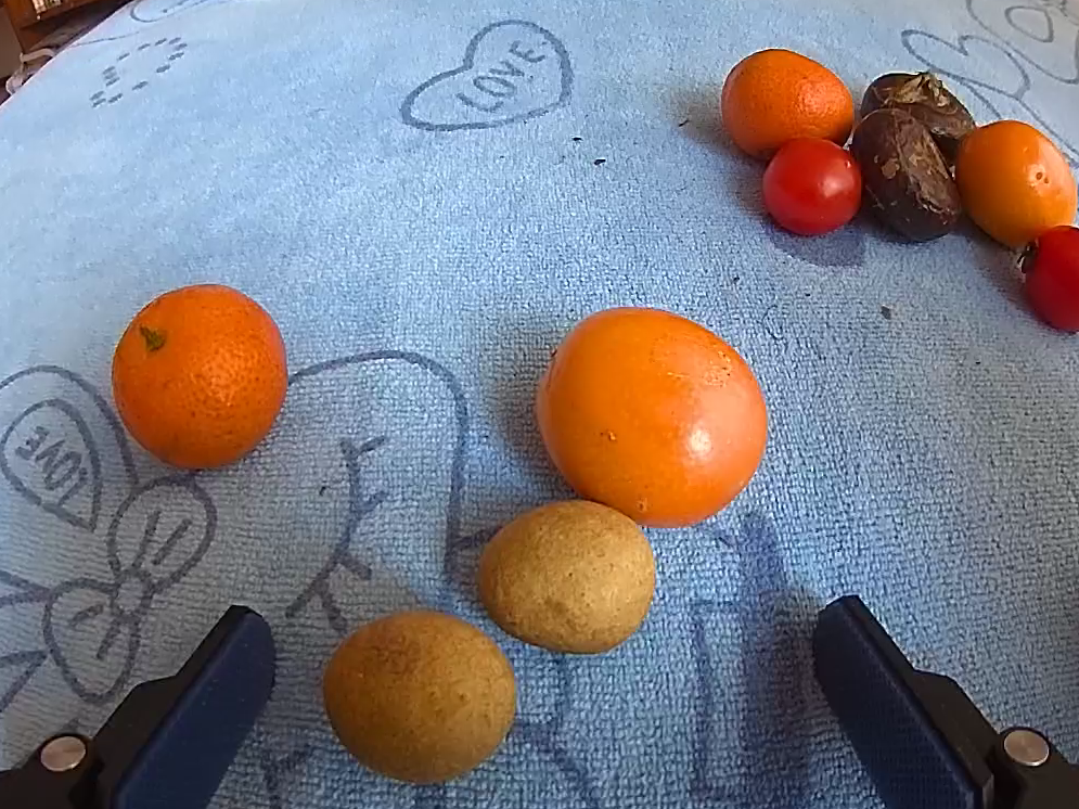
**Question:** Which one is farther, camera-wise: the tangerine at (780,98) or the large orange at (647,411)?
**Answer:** The tangerine.

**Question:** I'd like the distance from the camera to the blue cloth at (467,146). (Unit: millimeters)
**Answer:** Roughly 193 millimeters.

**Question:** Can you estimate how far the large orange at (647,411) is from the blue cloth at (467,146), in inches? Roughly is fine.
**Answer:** Roughly 5 inches.

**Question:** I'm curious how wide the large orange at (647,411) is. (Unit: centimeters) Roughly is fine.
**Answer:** Roughly 4 centimeters.

